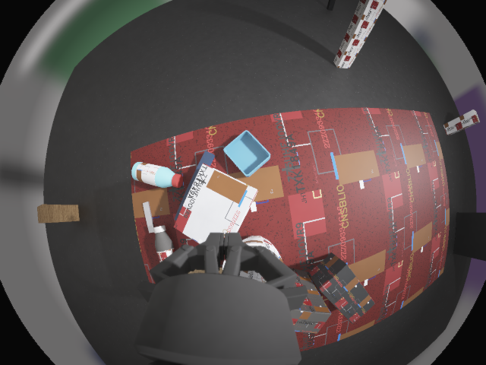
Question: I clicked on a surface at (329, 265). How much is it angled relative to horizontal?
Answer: 90 degrees

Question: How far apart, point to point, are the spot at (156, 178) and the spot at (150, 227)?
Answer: 140 mm

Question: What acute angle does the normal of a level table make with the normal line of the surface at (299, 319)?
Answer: 0 degrees

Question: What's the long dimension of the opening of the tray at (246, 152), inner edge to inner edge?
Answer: 75 mm

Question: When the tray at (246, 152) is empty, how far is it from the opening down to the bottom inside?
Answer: 17 mm

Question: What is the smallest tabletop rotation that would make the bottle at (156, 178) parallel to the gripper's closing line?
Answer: 12 degrees

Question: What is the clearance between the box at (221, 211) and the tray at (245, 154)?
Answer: 17 mm

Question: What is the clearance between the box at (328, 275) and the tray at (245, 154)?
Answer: 260 mm

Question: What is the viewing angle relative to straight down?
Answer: 8 degrees

